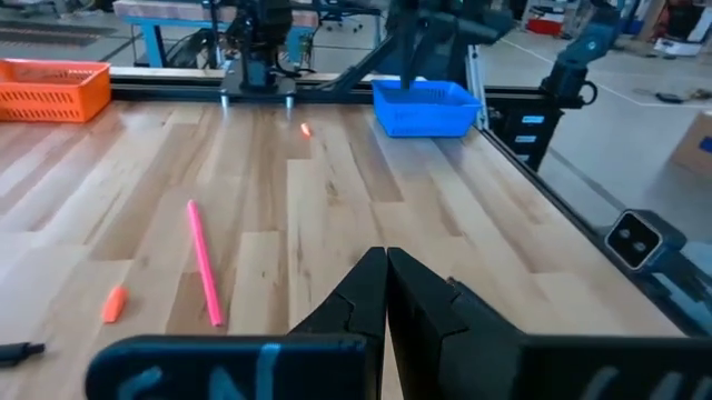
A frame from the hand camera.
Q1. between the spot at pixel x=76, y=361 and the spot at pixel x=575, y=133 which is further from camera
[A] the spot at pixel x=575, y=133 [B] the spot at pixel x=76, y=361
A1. A

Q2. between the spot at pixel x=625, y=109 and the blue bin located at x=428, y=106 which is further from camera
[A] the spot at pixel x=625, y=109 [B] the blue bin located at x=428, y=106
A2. A

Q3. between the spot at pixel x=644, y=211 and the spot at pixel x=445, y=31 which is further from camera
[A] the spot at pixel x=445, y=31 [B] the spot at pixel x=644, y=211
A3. A

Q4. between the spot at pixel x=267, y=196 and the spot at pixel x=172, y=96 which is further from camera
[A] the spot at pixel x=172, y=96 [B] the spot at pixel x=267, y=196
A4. A

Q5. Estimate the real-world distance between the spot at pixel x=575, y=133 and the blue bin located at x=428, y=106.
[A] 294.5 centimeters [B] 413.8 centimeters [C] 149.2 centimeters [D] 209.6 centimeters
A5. A

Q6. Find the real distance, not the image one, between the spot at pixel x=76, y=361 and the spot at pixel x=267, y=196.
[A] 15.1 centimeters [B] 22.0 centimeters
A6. B

